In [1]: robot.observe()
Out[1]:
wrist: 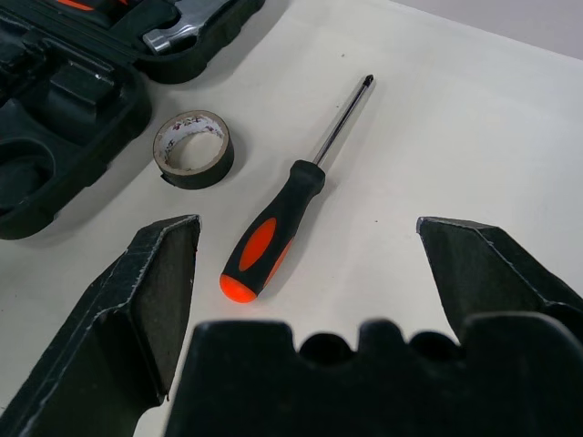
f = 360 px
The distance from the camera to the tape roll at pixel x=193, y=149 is 241 millimetres.
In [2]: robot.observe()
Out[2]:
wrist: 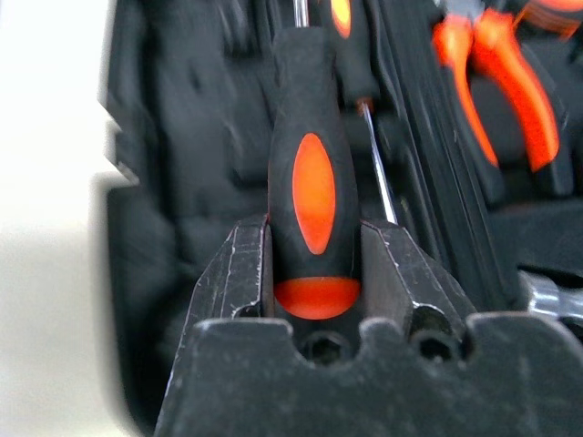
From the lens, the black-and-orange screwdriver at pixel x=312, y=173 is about 92 millimetres away.
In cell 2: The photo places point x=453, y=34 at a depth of 180 millimetres.
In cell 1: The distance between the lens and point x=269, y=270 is 195 millimetres.
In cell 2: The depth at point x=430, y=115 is 166 millimetres.
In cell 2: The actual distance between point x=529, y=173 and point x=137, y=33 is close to 197 millimetres.
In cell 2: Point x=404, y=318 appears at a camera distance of 62 millimetres.
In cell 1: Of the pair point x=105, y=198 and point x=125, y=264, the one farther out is point x=105, y=198.
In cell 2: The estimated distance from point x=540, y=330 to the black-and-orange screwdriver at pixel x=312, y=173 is 59 millimetres.
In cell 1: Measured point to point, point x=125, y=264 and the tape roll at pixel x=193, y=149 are 185 millimetres apart.
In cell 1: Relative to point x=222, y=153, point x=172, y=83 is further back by 39 millimetres.
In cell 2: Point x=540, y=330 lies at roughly 46 millimetres from the camera.
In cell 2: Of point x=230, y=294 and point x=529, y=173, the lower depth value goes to point x=230, y=294.
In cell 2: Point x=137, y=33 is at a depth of 172 millimetres.
